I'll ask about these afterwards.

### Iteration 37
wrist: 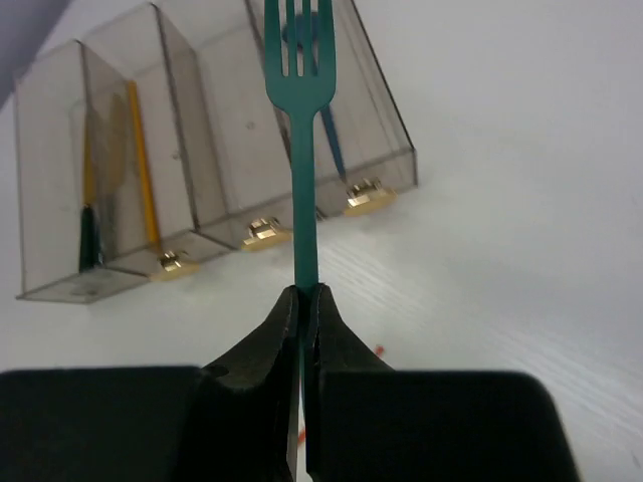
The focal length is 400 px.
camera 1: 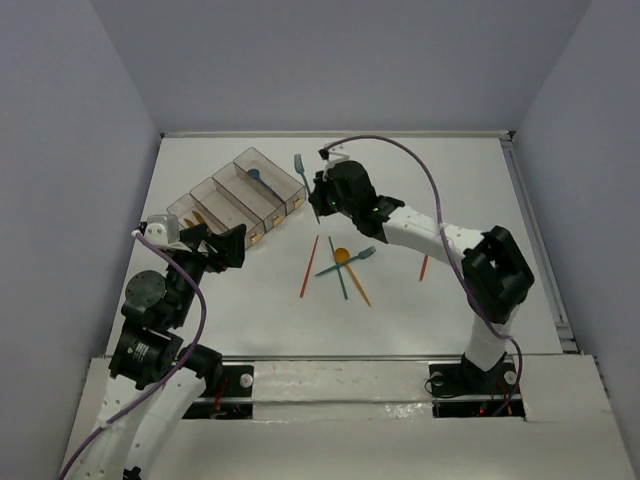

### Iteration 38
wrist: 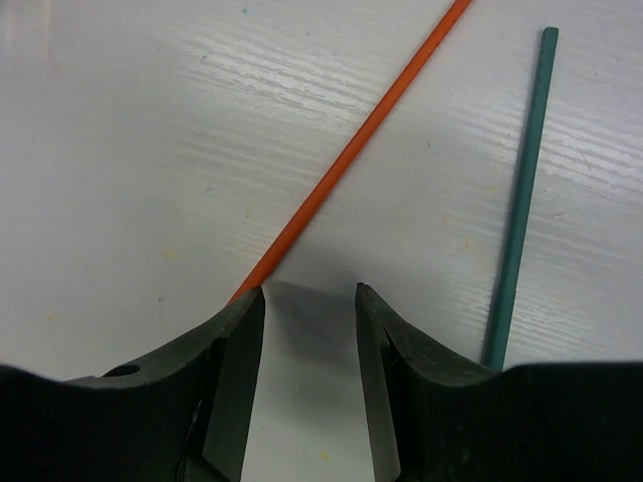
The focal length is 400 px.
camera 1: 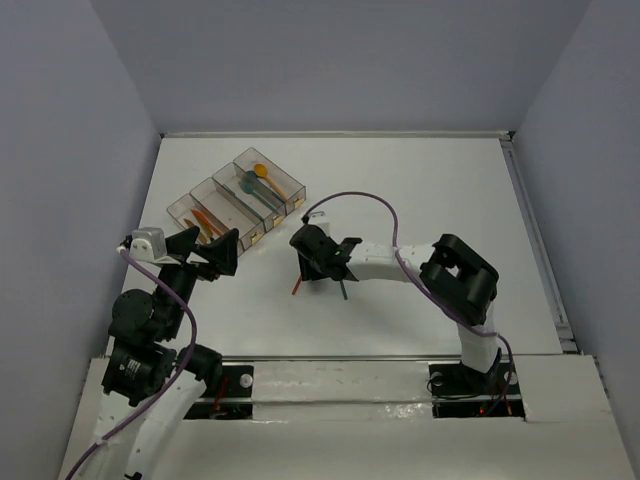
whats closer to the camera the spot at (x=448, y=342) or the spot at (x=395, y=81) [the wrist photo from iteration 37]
Should be the spot at (x=448, y=342).

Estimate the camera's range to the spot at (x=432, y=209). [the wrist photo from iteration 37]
Around 11.8 inches.

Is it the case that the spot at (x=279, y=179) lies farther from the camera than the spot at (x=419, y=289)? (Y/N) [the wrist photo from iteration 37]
Y

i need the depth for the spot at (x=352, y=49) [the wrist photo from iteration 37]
13.8 inches, roughly.

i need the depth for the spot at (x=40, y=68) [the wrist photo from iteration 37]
Looks like 14.5 inches.

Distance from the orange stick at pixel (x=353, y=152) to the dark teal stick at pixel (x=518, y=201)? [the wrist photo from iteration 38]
Roughly 2.4 inches.

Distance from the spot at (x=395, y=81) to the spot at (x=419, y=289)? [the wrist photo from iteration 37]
The distance is about 6.9 inches.

